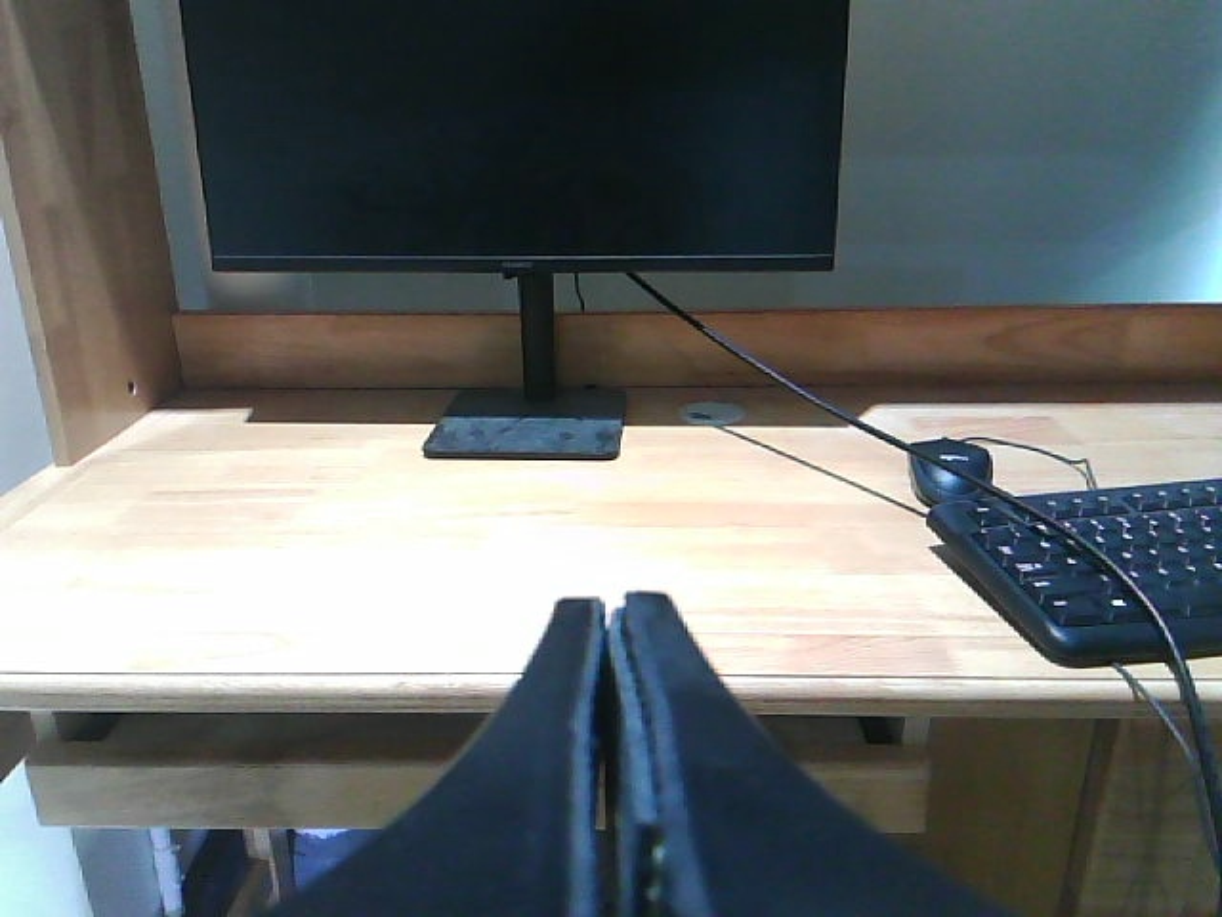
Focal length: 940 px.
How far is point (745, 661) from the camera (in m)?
0.532
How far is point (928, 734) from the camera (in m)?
0.550
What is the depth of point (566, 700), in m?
0.088
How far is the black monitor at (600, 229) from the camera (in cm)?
79.4
